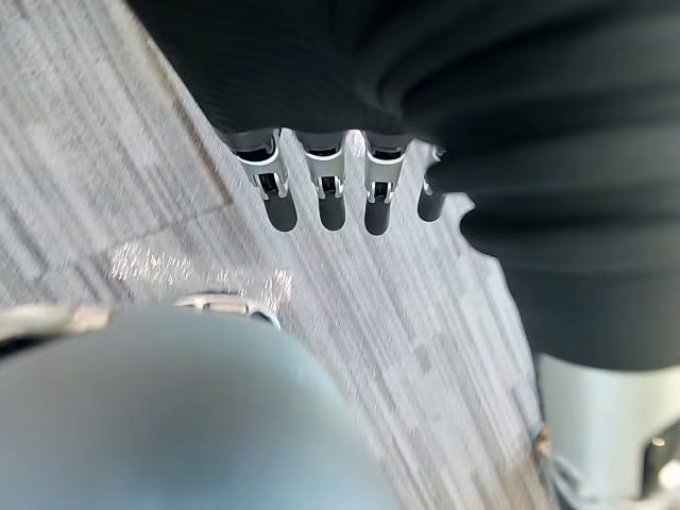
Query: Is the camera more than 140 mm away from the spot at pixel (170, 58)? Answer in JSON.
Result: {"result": false}
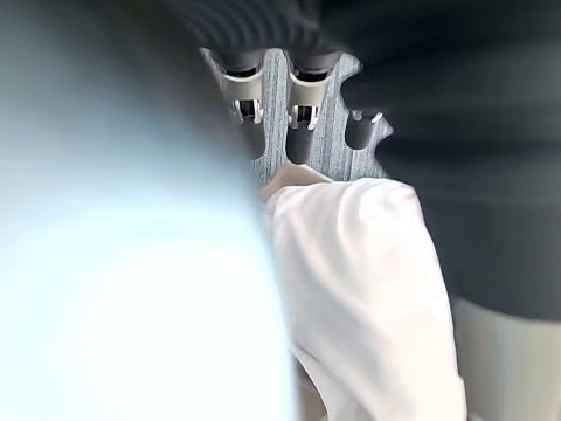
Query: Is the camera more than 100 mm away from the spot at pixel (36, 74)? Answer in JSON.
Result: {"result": false}
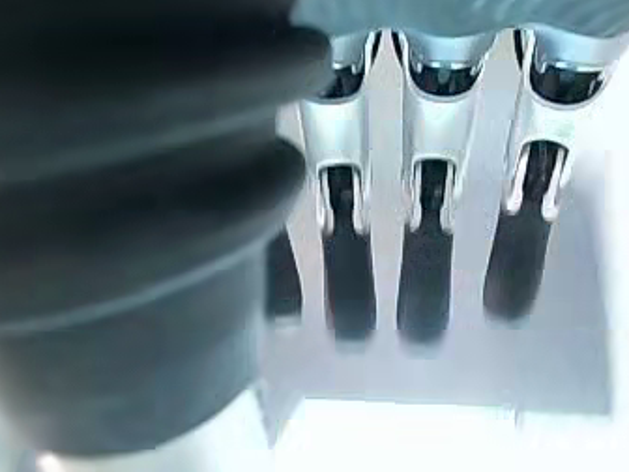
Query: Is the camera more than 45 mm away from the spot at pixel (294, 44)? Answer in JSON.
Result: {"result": true}
